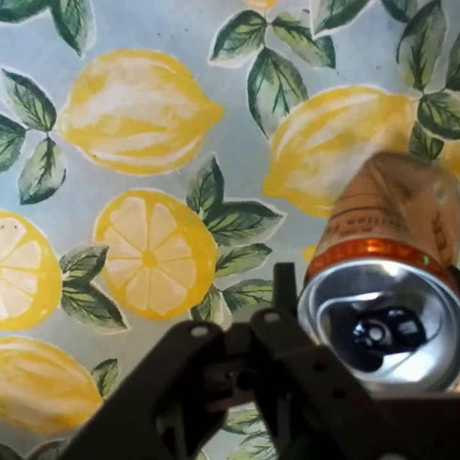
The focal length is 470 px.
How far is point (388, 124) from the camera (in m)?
0.262
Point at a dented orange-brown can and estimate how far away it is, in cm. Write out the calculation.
Position in the image: (381, 310)
Opposite edges: (305, 280), (447, 270)
Size in pixels = sqrt((447 - 305)**2 + (280 - 270)**2) = 142 px
Physical size ~ 4.3 cm
Distance from the camera = focal length * physical size / size in pixels = 470 * 4.3 / 142 = 14.2 cm
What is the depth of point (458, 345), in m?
0.138
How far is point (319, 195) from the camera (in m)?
0.273
